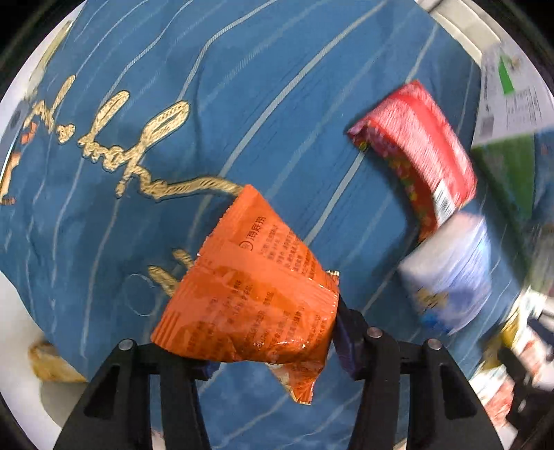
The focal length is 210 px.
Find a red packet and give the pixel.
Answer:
[419,145]

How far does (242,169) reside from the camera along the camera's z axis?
134 millimetres

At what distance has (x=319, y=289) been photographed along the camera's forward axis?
8.8 cm

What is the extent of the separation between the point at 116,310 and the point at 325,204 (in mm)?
194

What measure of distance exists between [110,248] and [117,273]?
0.070 feet

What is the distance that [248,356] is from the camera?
6.5 cm

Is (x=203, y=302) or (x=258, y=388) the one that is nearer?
(x=203, y=302)

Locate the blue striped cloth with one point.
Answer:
[242, 104]

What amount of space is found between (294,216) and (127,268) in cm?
13.4

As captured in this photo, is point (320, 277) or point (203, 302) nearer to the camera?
point (203, 302)

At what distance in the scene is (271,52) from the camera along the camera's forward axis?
0.12m

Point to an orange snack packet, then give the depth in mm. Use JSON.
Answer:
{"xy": [253, 294], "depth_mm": 72}

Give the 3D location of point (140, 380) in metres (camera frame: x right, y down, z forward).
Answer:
(-0.051, 0.053, 0.052)

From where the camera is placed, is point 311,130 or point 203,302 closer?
point 203,302

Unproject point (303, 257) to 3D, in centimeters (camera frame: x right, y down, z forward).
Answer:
(1.0, 1.0, 9.2)

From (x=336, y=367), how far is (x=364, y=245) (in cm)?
11.9

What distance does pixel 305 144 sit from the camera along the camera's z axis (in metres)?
0.14

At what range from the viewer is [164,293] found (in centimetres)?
14.0

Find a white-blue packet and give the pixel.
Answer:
[450,273]

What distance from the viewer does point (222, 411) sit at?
16.0 cm

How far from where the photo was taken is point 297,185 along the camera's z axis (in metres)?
0.14
